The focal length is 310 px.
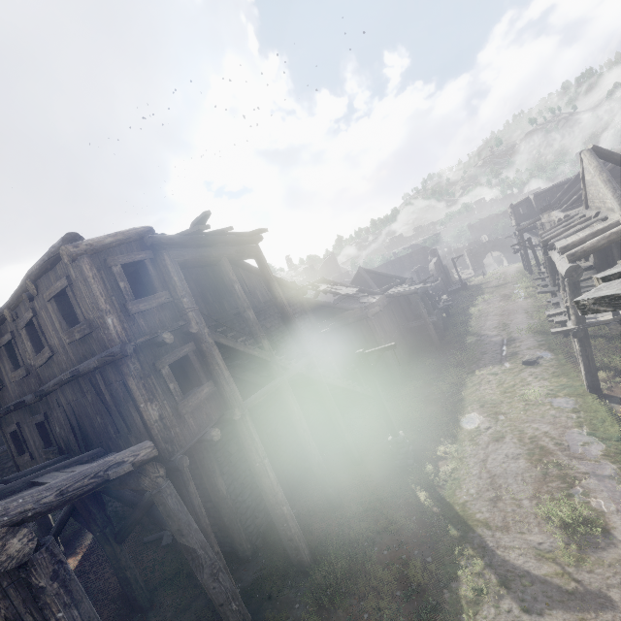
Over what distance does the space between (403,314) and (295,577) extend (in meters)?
20.6

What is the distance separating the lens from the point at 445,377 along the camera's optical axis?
18.0 metres

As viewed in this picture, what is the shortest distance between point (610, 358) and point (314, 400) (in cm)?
1315

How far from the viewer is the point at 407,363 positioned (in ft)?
74.8

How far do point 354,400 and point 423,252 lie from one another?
170 ft

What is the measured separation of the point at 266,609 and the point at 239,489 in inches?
129

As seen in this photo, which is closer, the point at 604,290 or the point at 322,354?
the point at 604,290

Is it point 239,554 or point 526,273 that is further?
point 526,273

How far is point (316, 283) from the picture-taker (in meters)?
24.5

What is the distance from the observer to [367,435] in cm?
1533

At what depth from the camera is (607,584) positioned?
5828mm

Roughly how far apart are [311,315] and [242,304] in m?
7.89

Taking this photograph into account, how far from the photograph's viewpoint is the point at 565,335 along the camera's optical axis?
1734cm

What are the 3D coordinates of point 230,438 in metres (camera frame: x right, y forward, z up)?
(-2.87, 11.15, -4.58)

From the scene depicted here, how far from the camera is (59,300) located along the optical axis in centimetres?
798

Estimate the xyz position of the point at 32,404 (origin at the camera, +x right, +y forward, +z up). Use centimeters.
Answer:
(-907, 1012, -305)

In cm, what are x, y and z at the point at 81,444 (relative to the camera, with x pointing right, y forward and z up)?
(-642, 869, -376)

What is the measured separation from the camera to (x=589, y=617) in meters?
5.48

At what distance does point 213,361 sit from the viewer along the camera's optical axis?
900 cm

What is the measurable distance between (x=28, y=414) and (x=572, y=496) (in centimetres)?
1632

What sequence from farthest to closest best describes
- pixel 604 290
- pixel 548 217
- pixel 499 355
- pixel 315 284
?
pixel 548 217 > pixel 315 284 > pixel 499 355 > pixel 604 290

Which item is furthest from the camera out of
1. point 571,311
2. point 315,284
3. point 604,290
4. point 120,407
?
point 315,284

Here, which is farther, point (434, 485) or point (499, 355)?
point (499, 355)
